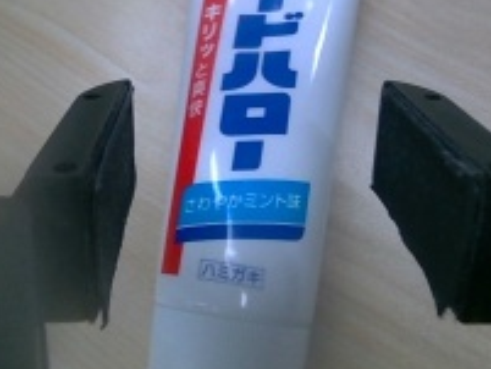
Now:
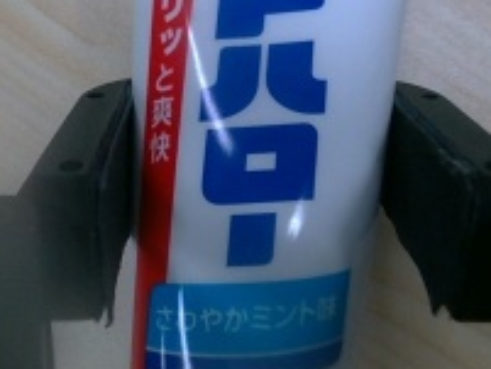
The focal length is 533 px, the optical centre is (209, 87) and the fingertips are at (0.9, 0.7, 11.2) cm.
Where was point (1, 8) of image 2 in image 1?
[90, 64]
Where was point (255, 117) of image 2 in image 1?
[253, 89]
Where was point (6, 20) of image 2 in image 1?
[93, 72]
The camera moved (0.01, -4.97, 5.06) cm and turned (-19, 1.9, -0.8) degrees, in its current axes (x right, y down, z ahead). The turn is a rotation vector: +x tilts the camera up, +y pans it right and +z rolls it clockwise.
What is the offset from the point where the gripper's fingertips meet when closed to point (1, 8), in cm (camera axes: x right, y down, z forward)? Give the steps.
Match in image 1: (90, 64)
Lens distortion: small
Corrected for the turn = (90, 64) rotated by (19, -1.9, 0.8) degrees = (63, -126)
Parallax in y = -126 - 8 = -134 px
Pixels from centre = -126 - 87 = -213 px
Depth = (focal length * move down - pixels from centre * move ahead) / parallax = (533 * (-4.97) - (-213) * 5.06) / (-134) = (-2649.01 - (-1077.78)) / (-134) = -1571.23 / (-134) = 11.7 cm
Right of the camera = (x - centre x) * depth / focal length = (1 - 209) * 11.7 / 533 = -4.6 cm
Down from the camera = (y - centre y) * depth / focal length = (8 - 87) * 11.7 / 533 = -1.7 cm
From the fingertips = (right, down, depth) - fingertips = (-4.6, -1.7, 11.7) - (0.9, 0.7, 11.2) = (-5.5, -2.4, 0.5) cm
Would closing now pinch that exact spot? no
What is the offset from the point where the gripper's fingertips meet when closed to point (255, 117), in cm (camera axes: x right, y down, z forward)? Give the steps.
Match in image 1: (253, 89)
Lens distortion: small
Corrected for the turn = (253, 89) rotated by (19, -1.9, 0.8) degrees = (238, -94)
Parallax in y = -94 - 117 = -211 px
Pixels from centre = -94 - 87 = -181 px
Depth = (focal length * move down - pixels from centre * move ahead) / parallax = (533 * (-4.97) - (-181) * 5.06) / (-211) = (-2649.01 - (-915.86)) / (-211) = -1733.15 / (-211) = 8.2 cm
Right of the camera = (x - centre x) * depth / focal length = (255 - 209) * 8.2 / 533 = 0.7 cm
Down from the camera = (y - centre y) * depth / focal length = (117 - 87) * 8.2 / 533 = 0.5 cm
From the fingertips = (right, down, depth) - fingertips = (0.7, 0.5, 8.2) - (0.9, 0.7, 11.2) = (-0.2, -0.2, -3.0) cm
Would closing now pinch that exact spot? maybe
